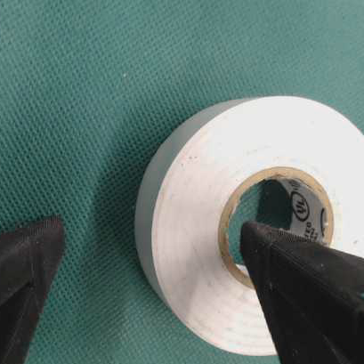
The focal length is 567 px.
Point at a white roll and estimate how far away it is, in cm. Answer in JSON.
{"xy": [196, 205], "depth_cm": 15.1}
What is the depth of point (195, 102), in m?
0.166
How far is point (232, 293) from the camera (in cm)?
15.8
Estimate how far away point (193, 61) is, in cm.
16.4
